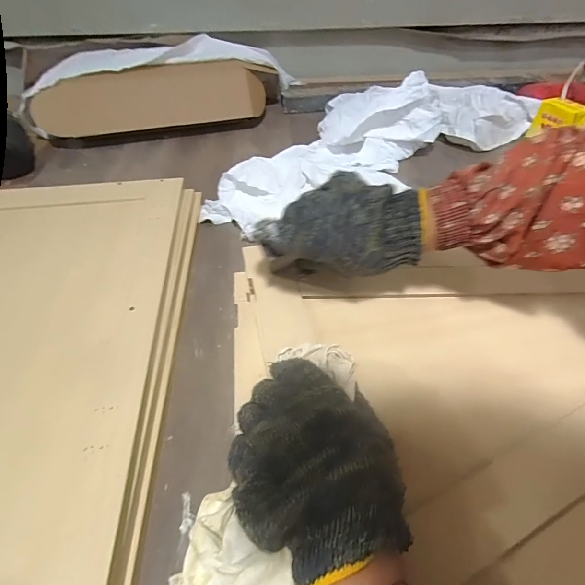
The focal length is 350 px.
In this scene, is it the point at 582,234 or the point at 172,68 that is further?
the point at 172,68

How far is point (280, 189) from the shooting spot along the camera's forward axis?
588 millimetres

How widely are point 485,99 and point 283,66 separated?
0.577 m

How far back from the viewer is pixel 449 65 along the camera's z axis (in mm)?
1041

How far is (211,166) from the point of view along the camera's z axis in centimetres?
70.7

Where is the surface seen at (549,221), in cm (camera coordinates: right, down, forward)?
(18.9, -5.2, 25.7)

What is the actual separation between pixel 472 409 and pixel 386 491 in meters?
0.125

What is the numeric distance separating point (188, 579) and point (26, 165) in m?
0.811

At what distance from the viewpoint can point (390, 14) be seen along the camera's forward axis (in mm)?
1136

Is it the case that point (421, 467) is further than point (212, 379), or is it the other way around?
point (212, 379)

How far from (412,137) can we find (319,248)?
489 millimetres

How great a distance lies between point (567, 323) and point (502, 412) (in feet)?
0.417

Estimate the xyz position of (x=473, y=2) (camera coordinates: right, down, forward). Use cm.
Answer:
(55.2, -88.8, 106.8)

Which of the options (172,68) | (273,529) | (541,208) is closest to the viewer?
(273,529)

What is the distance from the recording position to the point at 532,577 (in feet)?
0.668

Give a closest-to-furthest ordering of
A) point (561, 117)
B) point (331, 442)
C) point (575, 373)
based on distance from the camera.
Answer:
point (331, 442)
point (575, 373)
point (561, 117)

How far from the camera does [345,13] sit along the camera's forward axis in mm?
1159

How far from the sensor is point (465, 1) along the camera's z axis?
1.063 meters

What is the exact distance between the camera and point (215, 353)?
1.247 feet

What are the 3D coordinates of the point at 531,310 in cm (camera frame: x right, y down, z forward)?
(23.4, 1.8, 34.3)

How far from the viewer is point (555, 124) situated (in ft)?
1.972

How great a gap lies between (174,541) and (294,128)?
2.667 ft

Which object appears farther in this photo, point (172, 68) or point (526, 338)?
point (172, 68)
